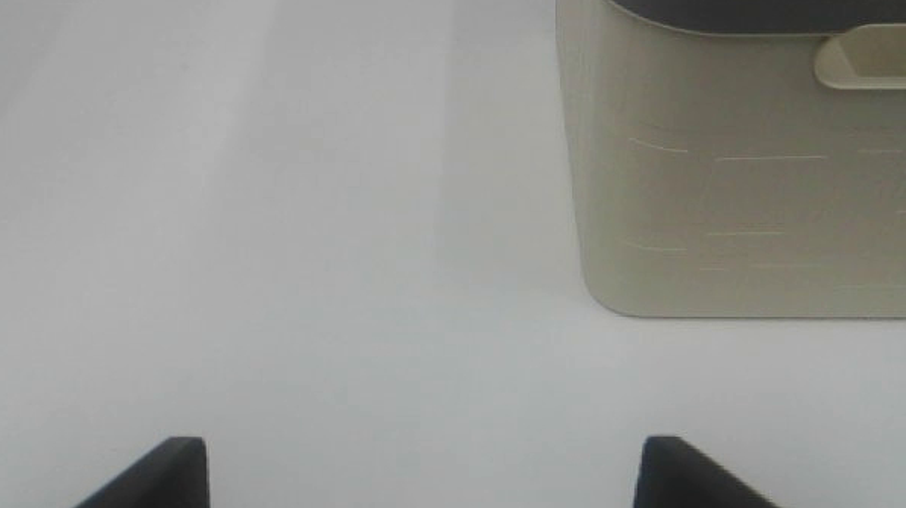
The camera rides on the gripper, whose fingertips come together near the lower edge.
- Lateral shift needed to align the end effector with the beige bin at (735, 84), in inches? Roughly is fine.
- From here, 5 inches right.
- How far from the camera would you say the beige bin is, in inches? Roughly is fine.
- It's about 12 inches away.
